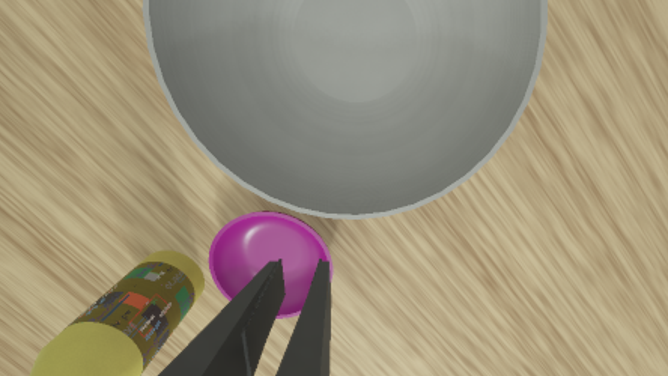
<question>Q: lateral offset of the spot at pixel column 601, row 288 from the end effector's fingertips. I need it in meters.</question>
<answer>0.203 to the right</answer>
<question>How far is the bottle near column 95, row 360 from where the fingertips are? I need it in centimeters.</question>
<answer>16.1</answer>
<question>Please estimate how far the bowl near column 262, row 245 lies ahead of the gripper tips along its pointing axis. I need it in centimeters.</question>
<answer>13.2</answer>
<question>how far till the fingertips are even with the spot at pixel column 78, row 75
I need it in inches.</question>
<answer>5.3</answer>
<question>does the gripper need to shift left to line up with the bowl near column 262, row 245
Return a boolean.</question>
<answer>True</answer>
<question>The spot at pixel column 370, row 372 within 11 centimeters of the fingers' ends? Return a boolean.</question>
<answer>False</answer>
